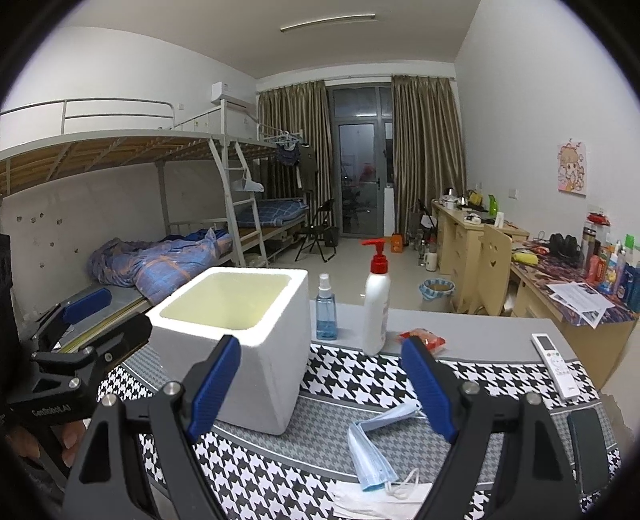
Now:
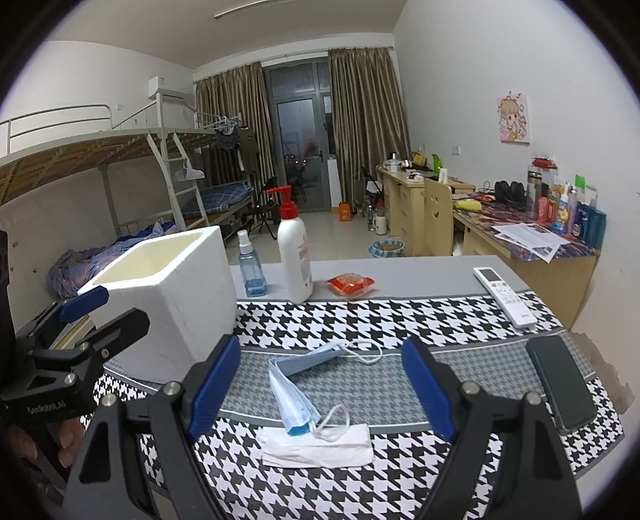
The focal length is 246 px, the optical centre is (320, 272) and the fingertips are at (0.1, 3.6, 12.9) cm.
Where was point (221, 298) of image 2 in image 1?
[301, 347]
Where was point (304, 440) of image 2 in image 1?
[376, 496]
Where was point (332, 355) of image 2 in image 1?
[407, 416]
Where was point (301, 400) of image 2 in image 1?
[380, 460]
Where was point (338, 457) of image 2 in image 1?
[405, 512]
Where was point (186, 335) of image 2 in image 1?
[273, 393]
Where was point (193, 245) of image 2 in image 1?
[284, 295]
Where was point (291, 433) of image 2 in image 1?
[366, 490]
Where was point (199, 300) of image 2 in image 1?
[285, 353]
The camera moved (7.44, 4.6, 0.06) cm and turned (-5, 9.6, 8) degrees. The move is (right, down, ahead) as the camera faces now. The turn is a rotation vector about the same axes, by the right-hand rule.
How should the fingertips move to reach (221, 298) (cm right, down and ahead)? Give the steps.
In image 1: (301, 347)
Lens distortion: too large to triangulate
Depth ≈ 33.7 cm
Right of the camera ≈ -14.5 cm
Down from the camera ≈ 3.8 cm
From the fingertips = (right, down, depth) - fingertips = (-14.5, 3.8, 33.7) - (0.1, 3.6, 12.9) = (-14.6, 0.2, 20.8) cm
Between the fingers? no
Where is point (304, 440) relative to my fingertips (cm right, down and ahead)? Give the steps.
In image 1: (376, 496)
Lens distortion: too large to triangulate
Depth ≈ 19.7 cm
Right of the camera ≈ -1.6 cm
Down from the camera ≈ 16.3 cm
From the fingertips = (right, down, depth) - fingertips = (-1.6, 16.3, 19.7) - (0.1, 3.6, 12.9) = (-1.7, 12.7, 6.8) cm
Between the fingers? no
